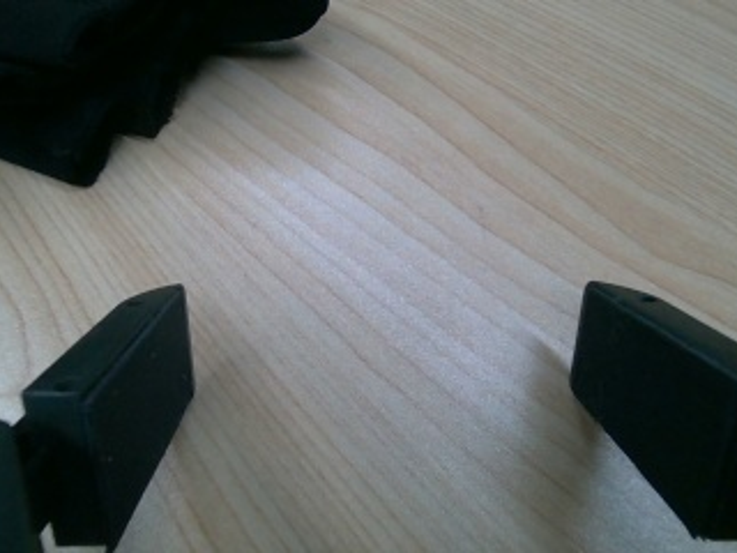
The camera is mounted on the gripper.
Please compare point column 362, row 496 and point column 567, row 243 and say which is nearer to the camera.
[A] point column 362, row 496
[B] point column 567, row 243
[A] point column 362, row 496
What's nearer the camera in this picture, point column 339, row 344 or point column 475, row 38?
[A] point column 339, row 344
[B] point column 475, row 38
[A] point column 339, row 344
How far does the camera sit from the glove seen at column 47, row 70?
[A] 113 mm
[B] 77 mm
[A] 113 mm
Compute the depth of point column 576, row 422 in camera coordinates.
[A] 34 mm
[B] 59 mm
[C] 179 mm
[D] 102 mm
[D] 102 mm
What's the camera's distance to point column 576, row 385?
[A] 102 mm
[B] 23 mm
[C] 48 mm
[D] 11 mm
[A] 102 mm
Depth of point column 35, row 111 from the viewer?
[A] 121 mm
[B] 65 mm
[A] 121 mm
